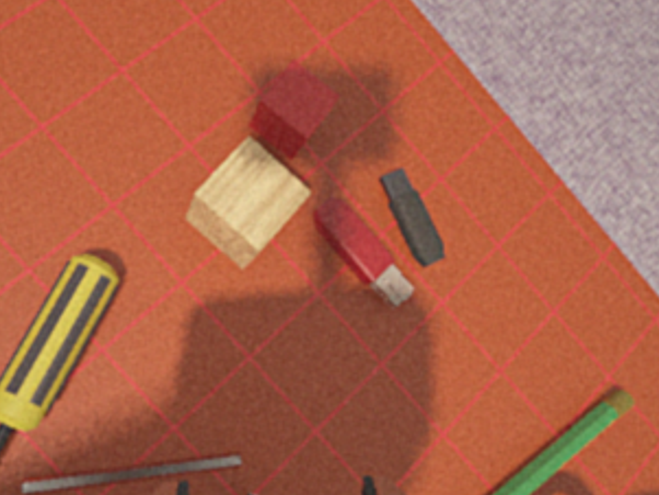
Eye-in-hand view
the screwdriver at (x=36, y=375) distance to camera (centimetres) = 21.8
true distance the cube at (x=246, y=202) to the USB stick at (x=412, y=217) (centimetres) = 8.4
the USB stick at (x=412, y=217) camera distance (centimetres) = 29.5
the cube at (x=246, y=202) observed depth (centimetres) = 24.7
range to the spot at pixel (x=646, y=226) (centimetres) = 147.9
the plug at (x=360, y=250) distance from lens (centimetres) = 28.1
the spot at pixel (x=60, y=263) depth (centimetres) = 25.0
the spot at pixel (x=14, y=334) z-depth (centimetres) = 23.7
